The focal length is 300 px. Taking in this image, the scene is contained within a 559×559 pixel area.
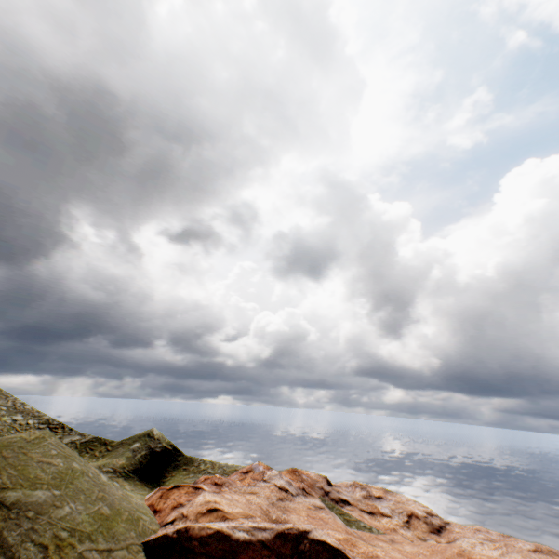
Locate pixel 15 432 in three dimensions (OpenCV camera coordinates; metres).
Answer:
(-32.33, 18.90, 36.82)

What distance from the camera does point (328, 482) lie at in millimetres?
35140

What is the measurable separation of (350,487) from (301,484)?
33.0ft

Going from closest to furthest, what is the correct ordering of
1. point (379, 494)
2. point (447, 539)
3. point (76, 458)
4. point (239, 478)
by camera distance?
point (76, 458)
point (239, 478)
point (447, 539)
point (379, 494)

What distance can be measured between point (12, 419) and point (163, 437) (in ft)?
66.0

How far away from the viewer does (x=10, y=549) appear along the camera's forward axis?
12456 mm

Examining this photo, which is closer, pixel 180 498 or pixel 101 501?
pixel 101 501

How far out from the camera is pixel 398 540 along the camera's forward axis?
2880 centimetres

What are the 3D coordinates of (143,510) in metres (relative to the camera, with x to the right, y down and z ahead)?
(-9.21, 15.74, 20.24)

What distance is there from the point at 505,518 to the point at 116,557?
9126 cm

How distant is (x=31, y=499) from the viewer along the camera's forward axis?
14711 millimetres

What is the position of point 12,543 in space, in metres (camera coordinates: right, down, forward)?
(-11.25, 11.18, 12.63)

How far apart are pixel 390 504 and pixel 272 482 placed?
770 inches

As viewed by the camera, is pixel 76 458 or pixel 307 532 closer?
pixel 307 532

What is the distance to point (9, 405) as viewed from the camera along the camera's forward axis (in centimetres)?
4148

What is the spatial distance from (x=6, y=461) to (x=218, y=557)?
1262cm

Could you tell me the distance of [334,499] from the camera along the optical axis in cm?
3301

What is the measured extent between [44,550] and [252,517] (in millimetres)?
11557

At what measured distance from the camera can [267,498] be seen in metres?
24.6

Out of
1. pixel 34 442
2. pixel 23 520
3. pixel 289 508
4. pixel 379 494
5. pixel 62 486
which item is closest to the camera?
pixel 23 520

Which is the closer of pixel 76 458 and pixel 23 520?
pixel 23 520

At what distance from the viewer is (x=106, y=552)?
14806 mm

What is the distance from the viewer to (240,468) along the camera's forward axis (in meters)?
34.3
